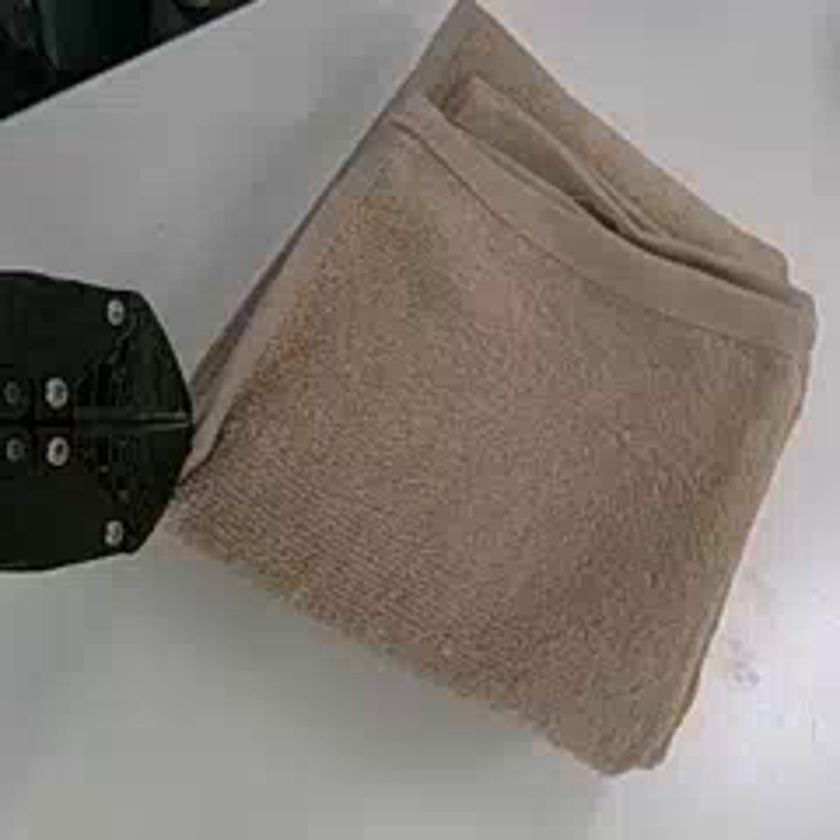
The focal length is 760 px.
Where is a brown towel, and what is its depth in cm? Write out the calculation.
Position in the image: (502, 372)
Opposite edges: (288, 247), (751, 522)
Size in pixels = sqrt((751 - 288)^2 + (522 - 247)^2) = 539 px
Physical size ≈ 18.9 cm
Depth = focal length * physical size / size in pixels = 760 * 18.9 / 539 = 26.6 cm
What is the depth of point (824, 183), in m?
0.371
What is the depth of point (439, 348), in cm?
26.4
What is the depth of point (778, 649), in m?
0.297
